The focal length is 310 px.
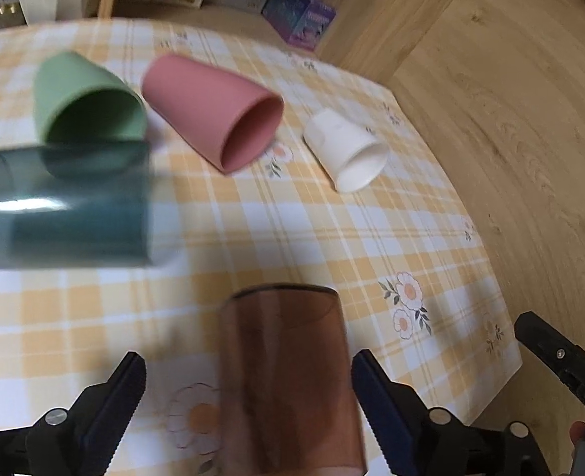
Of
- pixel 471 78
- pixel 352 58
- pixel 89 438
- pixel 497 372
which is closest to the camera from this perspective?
pixel 89 438

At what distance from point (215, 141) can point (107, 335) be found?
0.14 m

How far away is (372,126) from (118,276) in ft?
1.30

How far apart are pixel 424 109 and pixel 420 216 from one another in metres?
0.29

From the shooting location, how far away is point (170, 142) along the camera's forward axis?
22.6 cm

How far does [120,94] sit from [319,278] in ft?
0.62

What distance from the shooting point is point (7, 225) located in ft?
0.30

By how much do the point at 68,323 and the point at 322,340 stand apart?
12.9cm

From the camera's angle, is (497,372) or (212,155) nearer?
(212,155)

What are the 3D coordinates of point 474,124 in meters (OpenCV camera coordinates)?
(0.314, -0.197, 0.437)

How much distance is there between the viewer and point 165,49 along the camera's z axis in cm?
30.7

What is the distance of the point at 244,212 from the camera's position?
224mm

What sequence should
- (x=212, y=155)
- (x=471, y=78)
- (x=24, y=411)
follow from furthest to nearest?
(x=471, y=78) → (x=212, y=155) → (x=24, y=411)

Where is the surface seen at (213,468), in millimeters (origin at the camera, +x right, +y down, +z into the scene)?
(-37, 119, 125)

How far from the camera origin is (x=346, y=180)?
0.983 ft

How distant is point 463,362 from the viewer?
0.877 ft

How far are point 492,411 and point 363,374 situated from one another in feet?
1.06

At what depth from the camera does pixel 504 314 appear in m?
0.37

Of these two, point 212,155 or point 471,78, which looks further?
point 471,78

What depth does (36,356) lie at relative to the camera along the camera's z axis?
108mm

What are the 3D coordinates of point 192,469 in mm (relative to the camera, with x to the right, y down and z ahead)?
(-47, 117, 119)

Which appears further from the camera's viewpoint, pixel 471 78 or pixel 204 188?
pixel 471 78

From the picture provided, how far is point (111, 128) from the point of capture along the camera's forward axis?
184 millimetres
